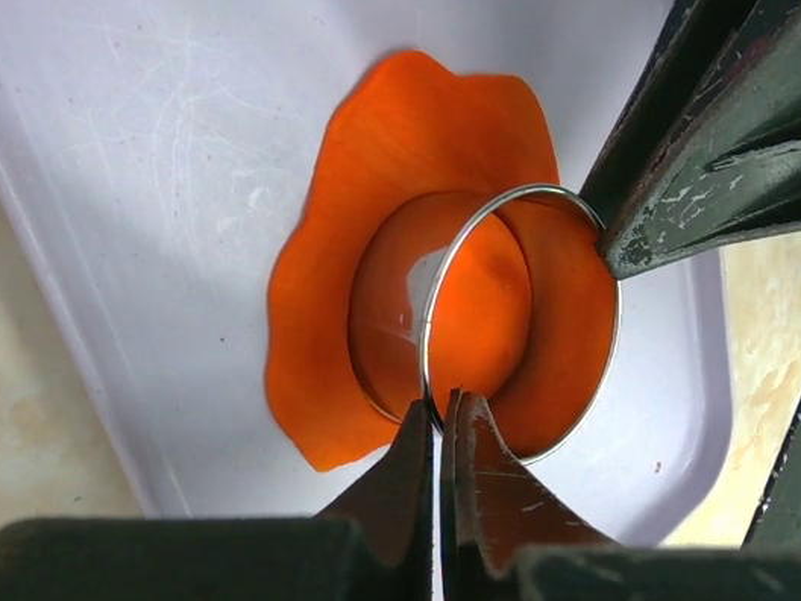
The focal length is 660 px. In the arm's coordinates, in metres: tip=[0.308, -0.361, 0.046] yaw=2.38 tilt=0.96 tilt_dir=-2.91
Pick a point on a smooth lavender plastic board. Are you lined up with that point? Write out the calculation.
Smooth lavender plastic board: at (150, 79)
Going straight down, the gripper lands at: (390, 393)
Offset right in the picture: about -0.054 m
Offset up in the picture: about 0.070 m
Picture right, in the arm's axes = (cos(yaw), sin(yaw)) = (cos(2.38), sin(2.38)) = (-0.724, 0.690)
Picture up, in the arm's axes = (-sin(yaw), cos(yaw)) = (-0.690, -0.724)
Move = offset right * picture right + offset up * picture up = -0.054 * (-0.724, 0.690) + 0.070 * (-0.690, -0.724) = (-0.009, -0.088) m
New position = tip + move = (0.308, -0.361) + (-0.009, -0.088) = (0.299, -0.449) m
Distance to move = sqrt((-0.009)^2 + (-0.088)^2) = 0.088 m
Lined up (within 0.02 m)? 0.088 >= 0.02, so no
